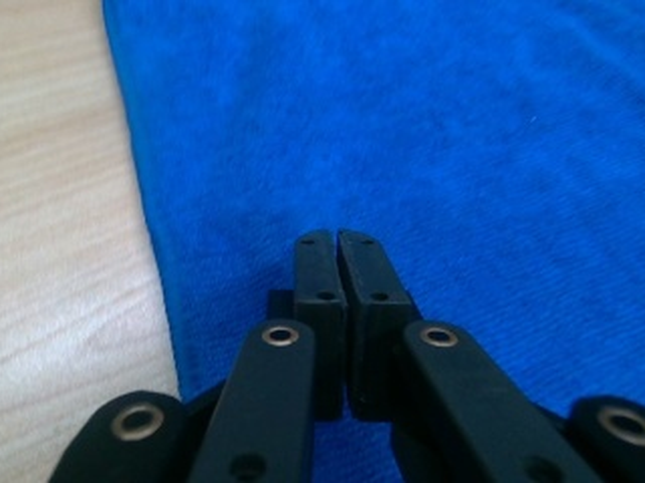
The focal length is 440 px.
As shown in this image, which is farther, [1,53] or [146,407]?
[1,53]

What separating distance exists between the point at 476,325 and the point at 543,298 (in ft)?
0.09

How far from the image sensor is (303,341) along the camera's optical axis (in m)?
0.07

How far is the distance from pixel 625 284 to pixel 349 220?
97mm

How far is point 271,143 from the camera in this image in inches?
6.73

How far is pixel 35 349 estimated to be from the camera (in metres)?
0.12

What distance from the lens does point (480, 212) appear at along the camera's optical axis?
0.552ft

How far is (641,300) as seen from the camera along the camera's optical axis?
15.5 cm

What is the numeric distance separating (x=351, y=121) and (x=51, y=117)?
0.404 ft

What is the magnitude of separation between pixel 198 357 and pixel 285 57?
0.14 m

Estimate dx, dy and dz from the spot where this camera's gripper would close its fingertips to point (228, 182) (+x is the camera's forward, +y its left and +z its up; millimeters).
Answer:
(46, 36, 30)

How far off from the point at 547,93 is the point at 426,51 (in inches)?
2.30

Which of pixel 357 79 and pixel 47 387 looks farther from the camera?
pixel 357 79

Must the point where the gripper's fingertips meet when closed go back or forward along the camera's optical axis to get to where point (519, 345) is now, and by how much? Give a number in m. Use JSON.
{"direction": "forward", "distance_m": 0.025}

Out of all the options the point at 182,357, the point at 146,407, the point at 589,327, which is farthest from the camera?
the point at 589,327

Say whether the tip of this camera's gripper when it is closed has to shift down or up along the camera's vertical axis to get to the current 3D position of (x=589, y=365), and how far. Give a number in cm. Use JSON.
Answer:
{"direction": "down", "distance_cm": 3.0}

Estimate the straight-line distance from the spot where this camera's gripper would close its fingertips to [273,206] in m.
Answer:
0.05

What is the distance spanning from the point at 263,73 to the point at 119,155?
0.07 m

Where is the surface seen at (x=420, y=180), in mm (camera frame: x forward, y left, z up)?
(176, -38, 24)

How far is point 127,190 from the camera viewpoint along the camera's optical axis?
158mm

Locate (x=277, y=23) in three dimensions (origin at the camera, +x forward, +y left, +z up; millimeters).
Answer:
(203, 21, 102)

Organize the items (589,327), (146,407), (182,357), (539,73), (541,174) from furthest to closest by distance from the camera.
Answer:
(539,73) → (541,174) → (589,327) → (182,357) → (146,407)

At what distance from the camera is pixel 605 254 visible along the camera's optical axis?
16.3cm

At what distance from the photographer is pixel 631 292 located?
0.16 m

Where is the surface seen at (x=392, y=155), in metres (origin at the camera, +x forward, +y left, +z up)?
(0.181, -0.028, 0.035)

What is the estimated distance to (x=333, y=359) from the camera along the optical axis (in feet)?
0.26

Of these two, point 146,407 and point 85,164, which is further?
point 85,164
